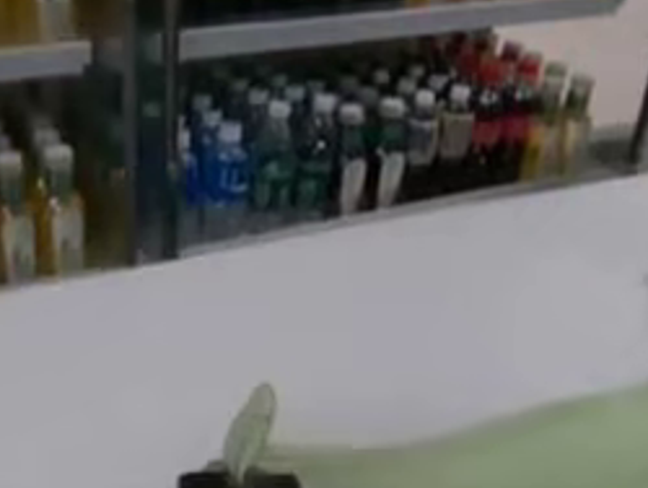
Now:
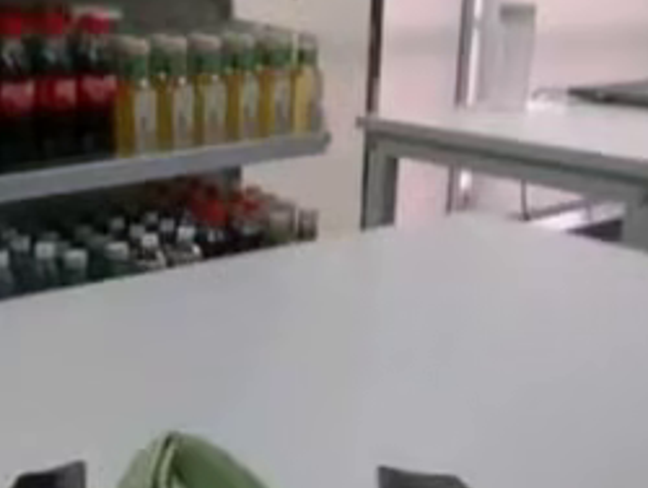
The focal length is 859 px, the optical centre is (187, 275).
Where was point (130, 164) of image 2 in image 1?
[419, 15]
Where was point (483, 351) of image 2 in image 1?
out of view
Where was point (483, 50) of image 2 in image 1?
out of view
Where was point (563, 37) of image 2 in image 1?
out of view
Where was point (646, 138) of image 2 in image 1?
out of view
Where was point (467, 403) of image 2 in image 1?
out of view
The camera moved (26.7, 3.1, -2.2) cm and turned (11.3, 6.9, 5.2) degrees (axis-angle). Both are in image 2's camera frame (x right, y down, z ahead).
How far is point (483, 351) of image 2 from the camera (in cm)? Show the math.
Same point in image 1: out of view, so can't triangulate
Estimated depth ≈ 52.6 cm
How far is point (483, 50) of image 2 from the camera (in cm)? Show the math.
Same point in image 1: out of view, so can't triangulate
Estimated depth ≈ 276.5 cm
